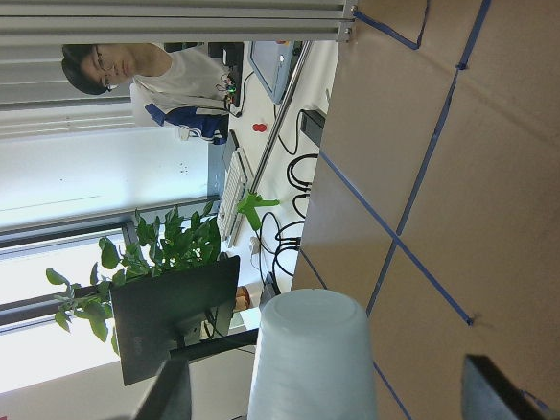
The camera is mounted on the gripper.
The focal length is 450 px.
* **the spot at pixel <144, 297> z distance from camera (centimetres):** 108
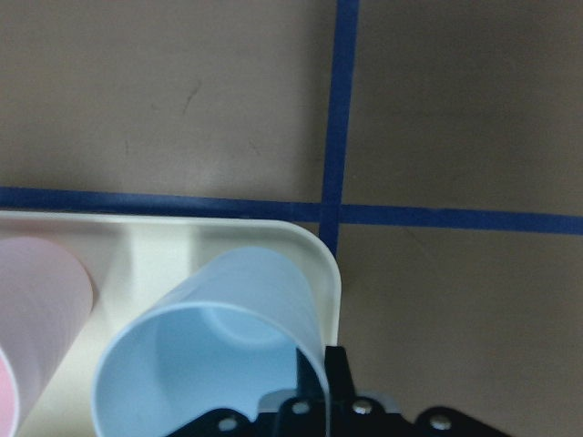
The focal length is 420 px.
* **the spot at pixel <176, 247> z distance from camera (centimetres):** 21
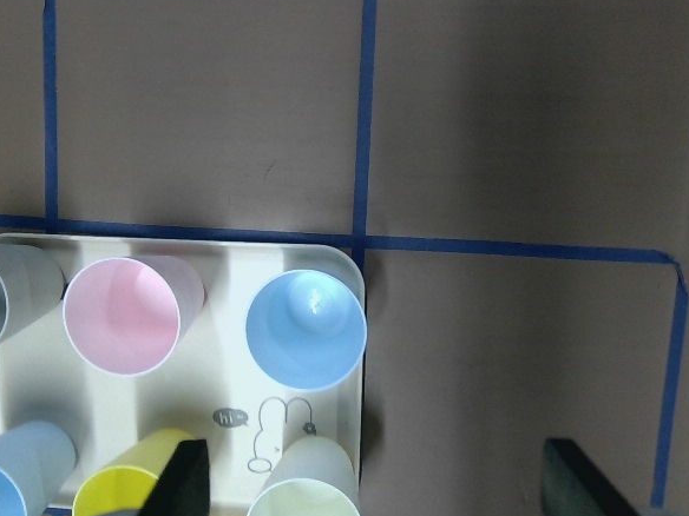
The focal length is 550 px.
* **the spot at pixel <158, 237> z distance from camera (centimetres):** 42
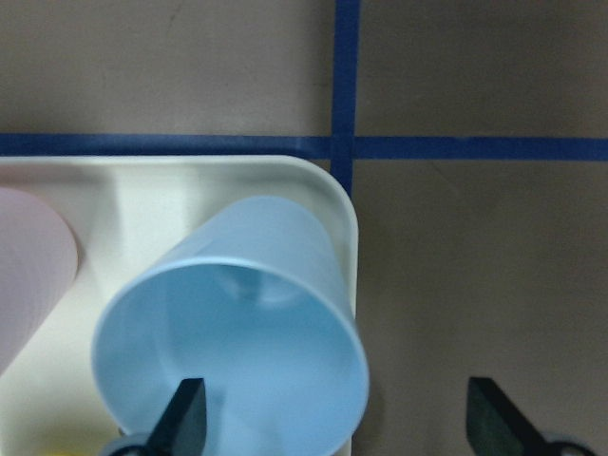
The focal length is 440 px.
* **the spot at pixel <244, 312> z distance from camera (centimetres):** 19
